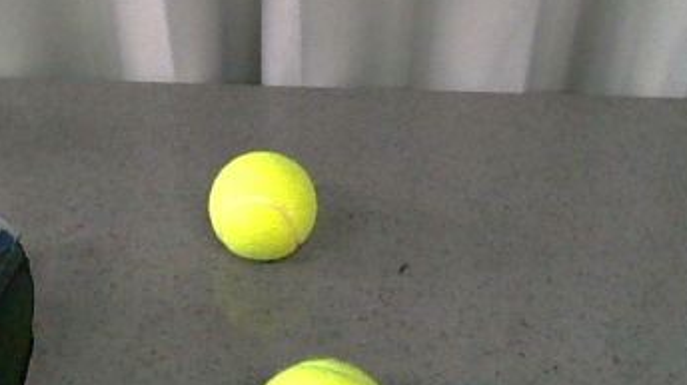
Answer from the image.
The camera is 34.4 centimetres above the table.
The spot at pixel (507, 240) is 0.0 centimetres above the table.
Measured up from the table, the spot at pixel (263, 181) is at 6.4 centimetres.
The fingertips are 27.6 centimetres off the table.
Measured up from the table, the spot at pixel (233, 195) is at 5.6 centimetres.
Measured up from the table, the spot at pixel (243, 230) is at 3.9 centimetres.
